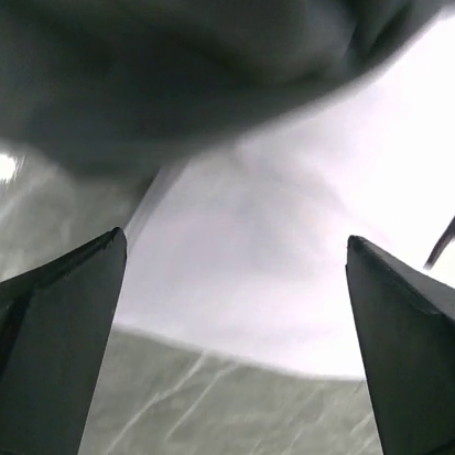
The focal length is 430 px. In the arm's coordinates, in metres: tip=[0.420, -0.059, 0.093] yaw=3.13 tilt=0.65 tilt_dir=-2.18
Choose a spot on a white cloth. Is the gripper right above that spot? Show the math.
White cloth: at (235, 273)
Going straight down, the gripper lands at: (180, 177)
Error right in the picture ≈ 0.030 m
Error up in the picture ≈ -0.063 m
Picture right, in the arm's axes = (cos(yaw), sin(yaw)) = (cos(3.13), sin(3.13)) = (-1.000, 0.012)
Picture up, in the arm's axes = (-sin(yaw), cos(yaw)) = (-0.012, -1.000)
Move = error right × picture right + error up × picture up = 0.030 × (-1.000, 0.012) + (-0.063) × (-0.012, -1.000) = (-0.029, 0.063) m
Goal = tip + move = (0.420, -0.059) + (-0.029, 0.063) = (0.391, 0.004) m
Distance to move = √((-0.029)² + 0.063²) = 0.069 m
Lined up (within 0.02 m)? 0.069 ≥ 0.02, so no
